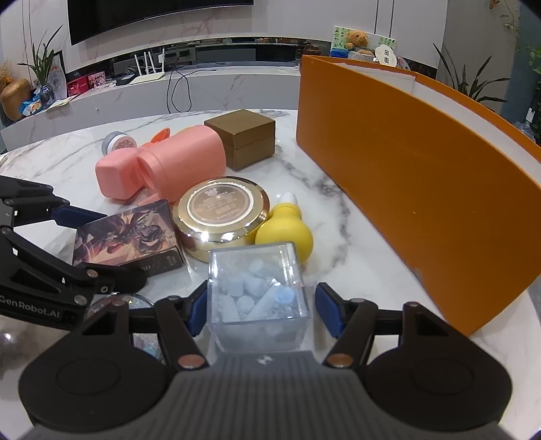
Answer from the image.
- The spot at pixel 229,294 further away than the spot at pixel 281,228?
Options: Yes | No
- No
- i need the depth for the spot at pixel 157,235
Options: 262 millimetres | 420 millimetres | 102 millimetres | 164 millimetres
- 164 millimetres
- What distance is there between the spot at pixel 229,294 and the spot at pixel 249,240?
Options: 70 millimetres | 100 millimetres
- 70 millimetres
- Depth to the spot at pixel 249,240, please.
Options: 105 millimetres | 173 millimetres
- 173 millimetres
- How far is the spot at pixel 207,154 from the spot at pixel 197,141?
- 14 millimetres.
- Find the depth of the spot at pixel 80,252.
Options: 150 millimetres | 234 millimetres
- 150 millimetres
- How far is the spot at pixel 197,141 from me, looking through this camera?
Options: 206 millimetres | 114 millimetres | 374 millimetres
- 206 millimetres
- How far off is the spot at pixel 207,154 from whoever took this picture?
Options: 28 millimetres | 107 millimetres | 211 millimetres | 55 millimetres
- 211 millimetres
